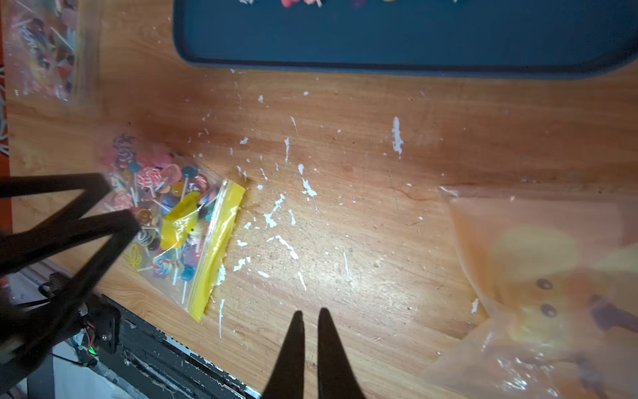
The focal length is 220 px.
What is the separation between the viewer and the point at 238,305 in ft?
0.87

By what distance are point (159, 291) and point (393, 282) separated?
0.973ft

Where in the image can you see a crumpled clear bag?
(539, 276)

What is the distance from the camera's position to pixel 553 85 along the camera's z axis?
149mm

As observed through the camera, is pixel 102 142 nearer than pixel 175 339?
No

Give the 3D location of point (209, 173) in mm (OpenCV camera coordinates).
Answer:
(-120, -23, 262)

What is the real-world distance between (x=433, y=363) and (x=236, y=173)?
251mm

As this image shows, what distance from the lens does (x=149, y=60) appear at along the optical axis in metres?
0.28

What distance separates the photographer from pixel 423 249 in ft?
0.61

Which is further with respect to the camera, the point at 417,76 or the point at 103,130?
the point at 103,130

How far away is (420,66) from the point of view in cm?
17.3

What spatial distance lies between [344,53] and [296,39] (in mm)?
50

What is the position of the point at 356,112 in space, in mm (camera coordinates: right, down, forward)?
(39, -67, 197)

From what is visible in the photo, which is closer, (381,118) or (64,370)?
(381,118)

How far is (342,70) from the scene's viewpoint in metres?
0.19

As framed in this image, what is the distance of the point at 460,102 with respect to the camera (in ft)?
0.55

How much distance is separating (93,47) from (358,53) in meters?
0.39

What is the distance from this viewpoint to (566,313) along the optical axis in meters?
0.15
